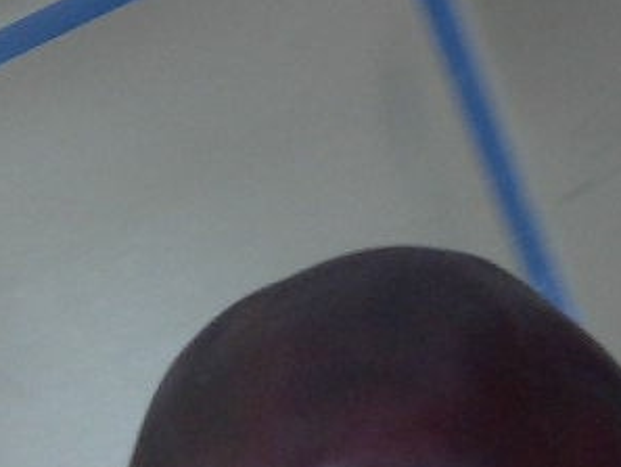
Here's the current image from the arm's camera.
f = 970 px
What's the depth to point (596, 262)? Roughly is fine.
It's about 32 centimeters away.
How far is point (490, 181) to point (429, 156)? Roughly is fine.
Somewhere around 2 centimeters.
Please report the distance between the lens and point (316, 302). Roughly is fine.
I'd say 13 centimeters.
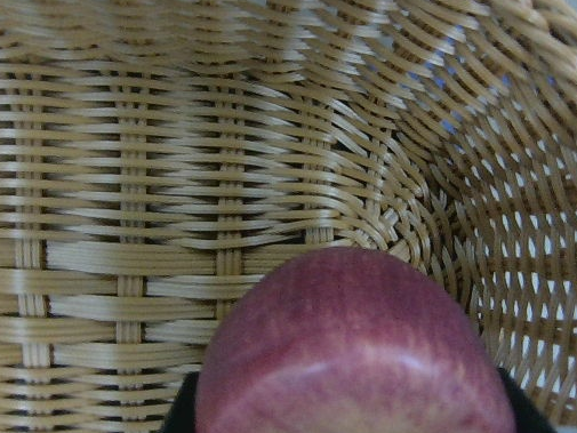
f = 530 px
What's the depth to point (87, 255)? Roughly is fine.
It's about 19 centimeters away.
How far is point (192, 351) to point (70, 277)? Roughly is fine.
Somewhere around 5 centimeters.
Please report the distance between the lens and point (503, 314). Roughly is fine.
I'd say 19 centimeters.
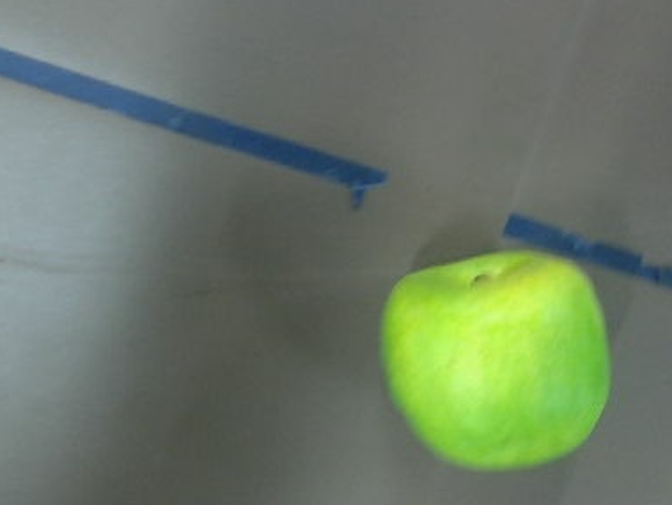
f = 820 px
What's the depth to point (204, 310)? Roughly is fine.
It's about 32 centimeters away.
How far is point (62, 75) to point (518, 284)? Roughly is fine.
Somewhere around 18 centimeters.
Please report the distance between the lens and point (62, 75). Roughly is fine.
I'd say 30 centimeters.
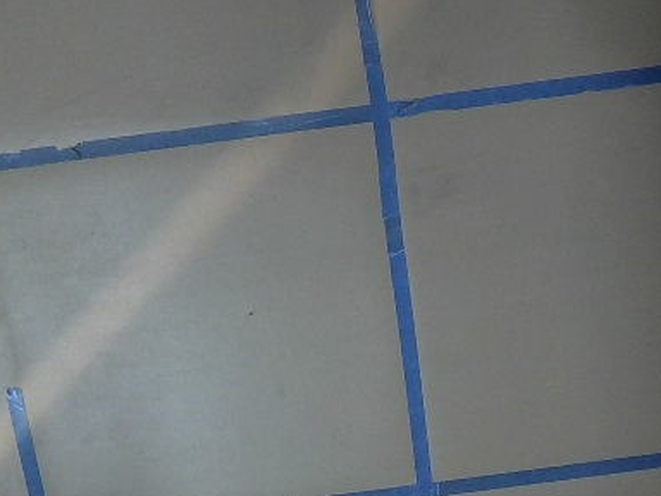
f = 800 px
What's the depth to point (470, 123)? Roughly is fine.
It's about 47 centimeters away.
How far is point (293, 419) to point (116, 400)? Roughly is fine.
Somewhere around 11 centimeters.
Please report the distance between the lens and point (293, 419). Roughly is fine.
I'd say 50 centimeters.
